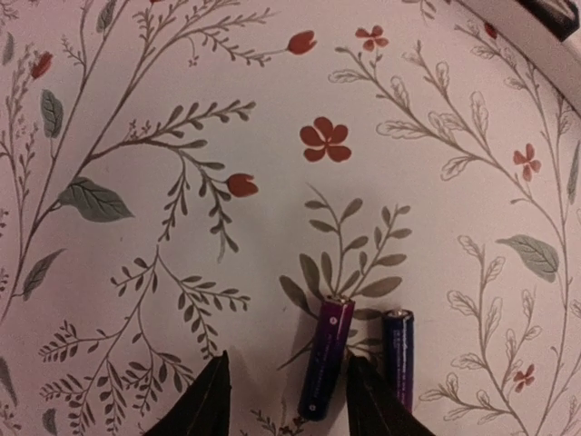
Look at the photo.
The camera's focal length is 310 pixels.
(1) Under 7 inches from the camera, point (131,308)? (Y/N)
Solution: Y.
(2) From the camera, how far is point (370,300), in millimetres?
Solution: Approx. 96 millimetres.
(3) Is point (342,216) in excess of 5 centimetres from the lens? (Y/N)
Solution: Y.
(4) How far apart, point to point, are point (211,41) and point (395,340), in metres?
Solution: Approx. 0.124 metres.
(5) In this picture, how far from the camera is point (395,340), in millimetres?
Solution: Approx. 86 millimetres.
